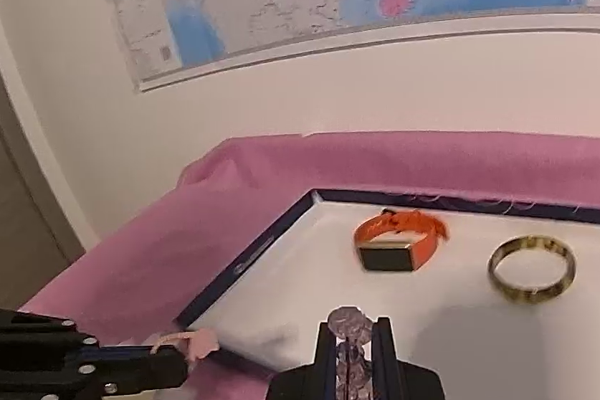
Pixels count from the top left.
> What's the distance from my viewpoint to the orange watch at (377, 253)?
~32.2 centimeters.
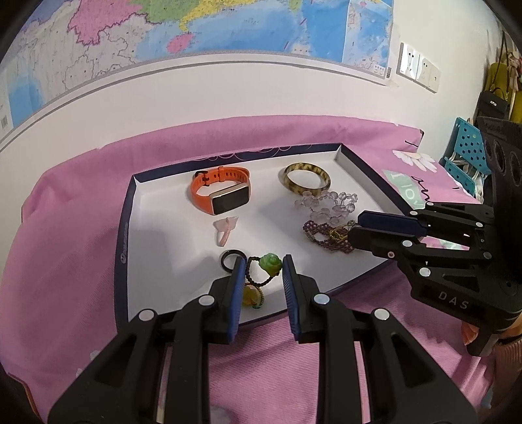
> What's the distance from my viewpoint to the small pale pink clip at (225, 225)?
~19.1 centimeters.
